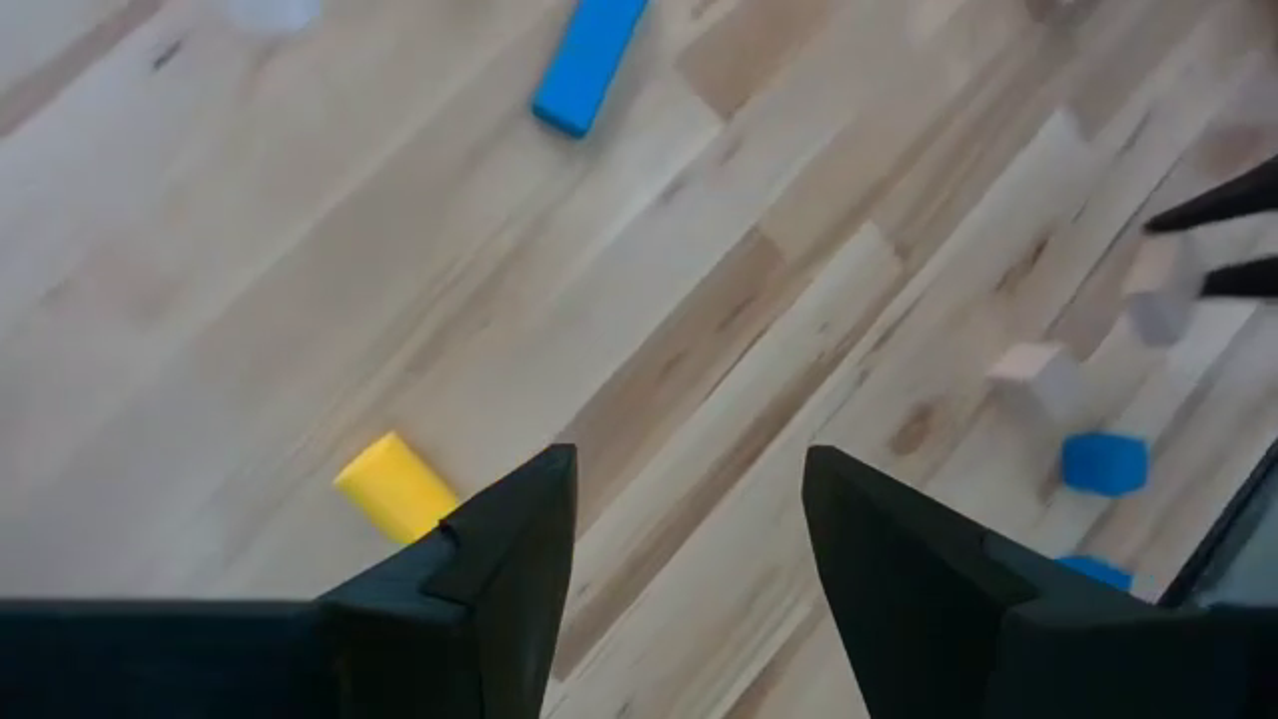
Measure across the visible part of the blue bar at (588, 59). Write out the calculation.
Physical size ≈ 2.6 cm
Edges: (558, 46), (616, 72)
Size in the image = √((616 - 558)² + (72 - 46)²) = 64 px
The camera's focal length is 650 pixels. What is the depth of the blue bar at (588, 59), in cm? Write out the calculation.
Distance = focal length · physical size / size in the image = 650 · 2.6 / 64 = 26.4 cm
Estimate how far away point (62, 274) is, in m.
0.236
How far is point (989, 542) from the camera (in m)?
0.073
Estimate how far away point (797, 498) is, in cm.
34.8
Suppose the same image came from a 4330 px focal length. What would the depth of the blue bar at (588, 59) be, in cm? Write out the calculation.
Distance = focal length · physical size / size in the image = 4330 · 2.6 / 64 = 175.9 cm
